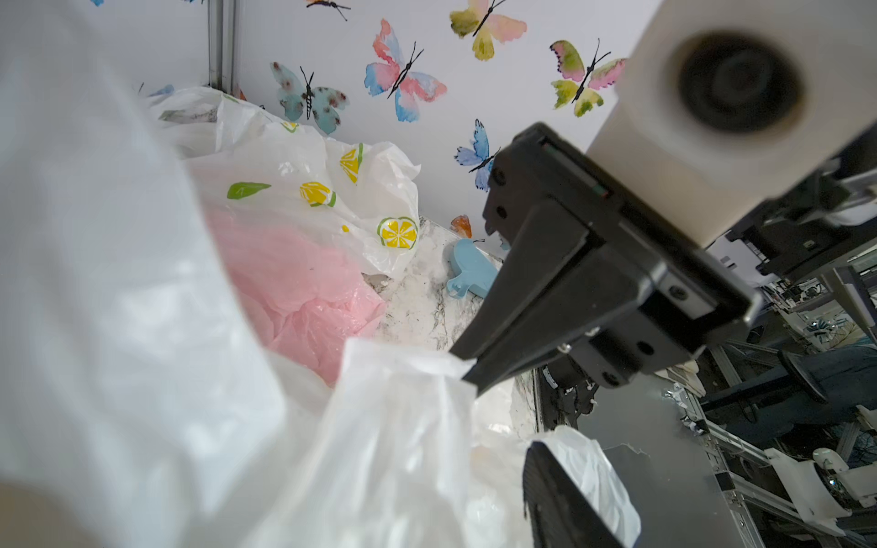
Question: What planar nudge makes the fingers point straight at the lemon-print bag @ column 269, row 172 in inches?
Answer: left 8.9 inches, then up 0.9 inches

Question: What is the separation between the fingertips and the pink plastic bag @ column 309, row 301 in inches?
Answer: roughly 10.0 inches

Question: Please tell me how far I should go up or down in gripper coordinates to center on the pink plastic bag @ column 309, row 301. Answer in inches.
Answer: down 2.8 inches

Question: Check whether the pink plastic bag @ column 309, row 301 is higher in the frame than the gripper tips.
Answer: yes

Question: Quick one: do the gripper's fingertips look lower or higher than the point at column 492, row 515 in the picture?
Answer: higher

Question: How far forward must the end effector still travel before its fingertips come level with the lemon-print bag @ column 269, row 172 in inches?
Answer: roughly 13.9 inches

